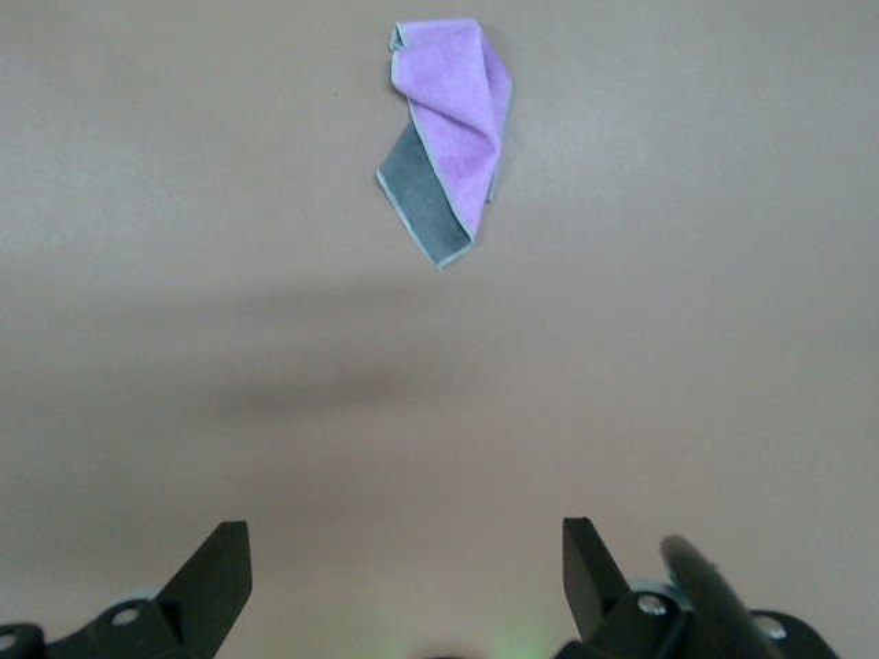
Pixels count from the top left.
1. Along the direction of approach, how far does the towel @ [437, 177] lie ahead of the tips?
About 0.391 metres.
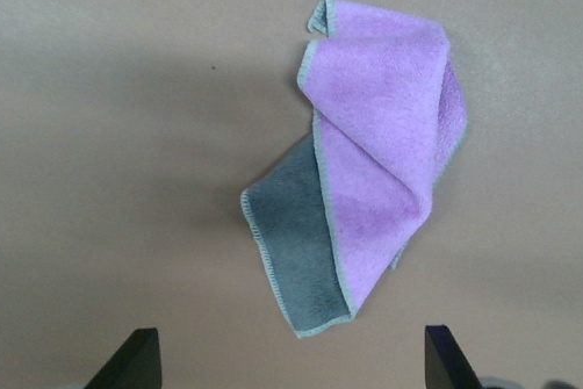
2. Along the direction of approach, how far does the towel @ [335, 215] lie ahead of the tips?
About 0.145 metres.
